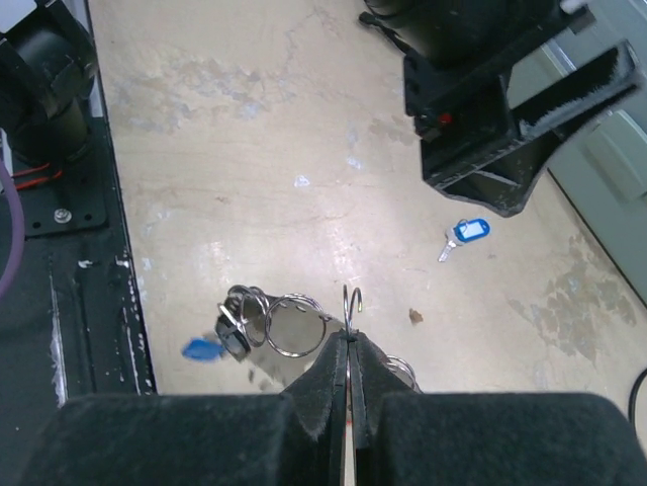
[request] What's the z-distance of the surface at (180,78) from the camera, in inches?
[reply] 20.4 inches
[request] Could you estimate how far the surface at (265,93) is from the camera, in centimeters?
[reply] 53.3 centimeters
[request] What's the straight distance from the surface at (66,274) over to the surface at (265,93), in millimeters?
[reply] 292 millimeters
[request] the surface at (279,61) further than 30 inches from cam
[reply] nope
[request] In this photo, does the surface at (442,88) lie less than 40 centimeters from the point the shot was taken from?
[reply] yep
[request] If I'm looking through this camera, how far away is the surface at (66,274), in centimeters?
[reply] 39.4 centimeters
